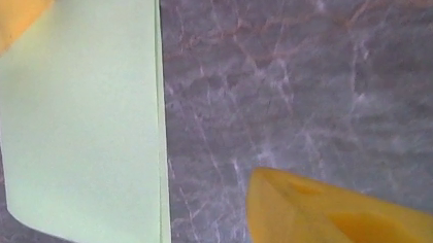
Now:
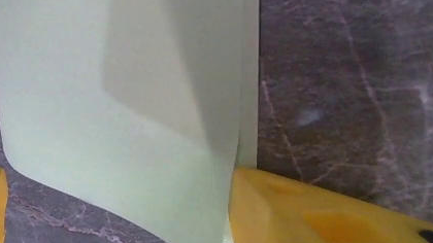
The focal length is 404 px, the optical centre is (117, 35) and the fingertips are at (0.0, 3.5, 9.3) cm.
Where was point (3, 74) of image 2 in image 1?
[11, 155]
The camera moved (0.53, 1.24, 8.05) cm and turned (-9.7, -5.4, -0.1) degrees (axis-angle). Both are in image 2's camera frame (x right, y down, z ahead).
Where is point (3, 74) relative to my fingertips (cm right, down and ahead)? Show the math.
Match in image 1: (11, 155)
Lens distortion: small
With the camera's turn undone = (11, 155) rotated by (9.7, 5.4, 0.1) degrees = (54, 82)
Disparity in x = 54 - 3 = 51 px
Pixels from centre = 54 - 117 = -63 px
Depth = (focal length * move right - pixels from centre * move ahead) / disparity = (404 * 0.53 - (-63) * 8.05) / 51 = (214.12 - (-507.15)) / 51 = 721.27 / 51 = 14.1 cm
Right of the camera = (x - centre x) * depth / focal length = (3 - 117) * 14.1 / 404 = -4.0 cm
Down from the camera = (y - centre y) * depth / focal length = (74 - 35) * 14.1 / 404 = 1.4 cm
From the fingertips = (right, down, depth) - fingertips = (-4.0, 1.4, 14.1) - (0.0, 3.5, 9.3) = (-4.0, -2.1, 4.8) cm
Would the fingertips close on that exact spot? no
